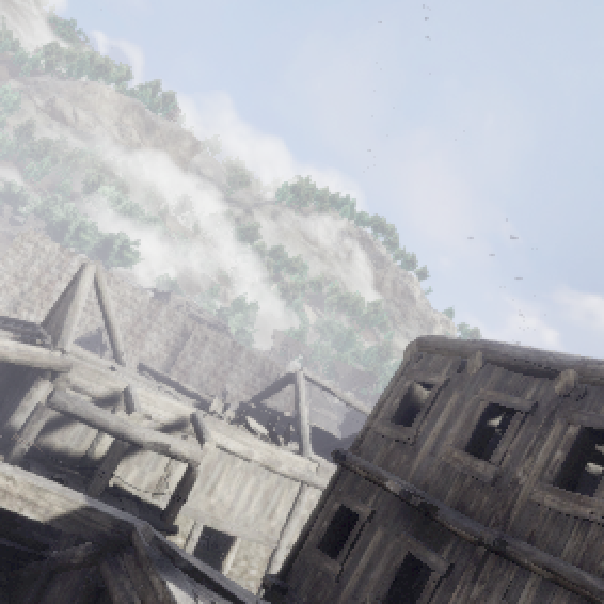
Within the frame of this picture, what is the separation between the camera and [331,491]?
1320 cm

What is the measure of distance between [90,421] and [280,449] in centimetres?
710

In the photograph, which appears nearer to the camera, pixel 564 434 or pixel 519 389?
pixel 564 434

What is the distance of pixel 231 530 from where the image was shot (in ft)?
75.1

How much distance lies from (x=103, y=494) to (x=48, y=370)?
156 inches

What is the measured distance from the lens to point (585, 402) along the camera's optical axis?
30.3 feet

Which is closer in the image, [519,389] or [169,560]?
[169,560]

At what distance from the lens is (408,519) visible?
10.9 m

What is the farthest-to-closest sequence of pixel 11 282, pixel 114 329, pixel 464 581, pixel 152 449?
pixel 11 282
pixel 114 329
pixel 152 449
pixel 464 581

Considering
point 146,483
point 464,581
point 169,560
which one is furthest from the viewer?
point 146,483

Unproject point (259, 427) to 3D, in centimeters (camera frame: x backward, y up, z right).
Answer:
(-2386, -457, -142)

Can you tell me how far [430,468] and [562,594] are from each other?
3.70m

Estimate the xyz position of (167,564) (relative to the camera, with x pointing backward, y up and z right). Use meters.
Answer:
(-7.89, -3.11, -1.55)

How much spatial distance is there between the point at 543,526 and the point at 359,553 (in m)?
3.87

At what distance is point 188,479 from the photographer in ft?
66.0

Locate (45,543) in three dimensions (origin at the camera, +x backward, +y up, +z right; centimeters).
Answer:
(-1040, -371, -383)

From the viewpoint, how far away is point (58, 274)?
35.9 m

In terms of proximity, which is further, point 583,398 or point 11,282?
point 11,282

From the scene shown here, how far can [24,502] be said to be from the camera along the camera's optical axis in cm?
848

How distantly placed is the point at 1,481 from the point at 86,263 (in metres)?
18.0

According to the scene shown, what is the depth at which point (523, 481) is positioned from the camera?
30.7ft

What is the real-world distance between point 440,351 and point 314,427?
20073 mm

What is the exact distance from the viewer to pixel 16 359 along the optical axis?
733 inches
